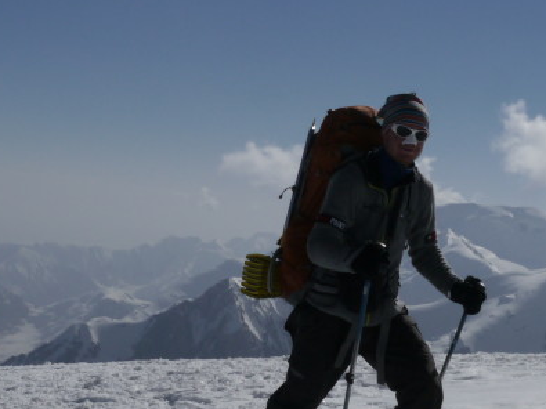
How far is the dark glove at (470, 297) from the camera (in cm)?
745.0
